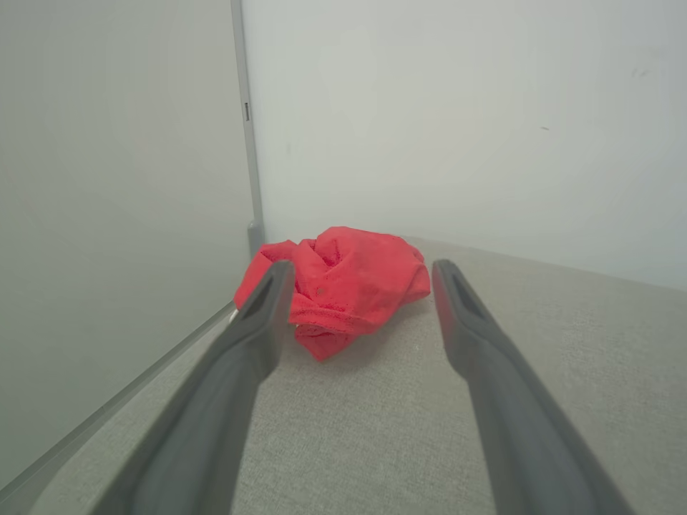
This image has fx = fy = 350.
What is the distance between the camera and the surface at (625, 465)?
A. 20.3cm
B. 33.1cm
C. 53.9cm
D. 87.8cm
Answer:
A.
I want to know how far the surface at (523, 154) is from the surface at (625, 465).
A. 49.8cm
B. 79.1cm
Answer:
A.
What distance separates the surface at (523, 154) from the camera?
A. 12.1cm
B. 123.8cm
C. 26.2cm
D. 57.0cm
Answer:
D.
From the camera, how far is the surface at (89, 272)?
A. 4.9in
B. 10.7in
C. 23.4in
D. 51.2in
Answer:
C.
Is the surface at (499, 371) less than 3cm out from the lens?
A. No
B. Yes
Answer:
A.
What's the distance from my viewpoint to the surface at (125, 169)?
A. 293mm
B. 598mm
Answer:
B.
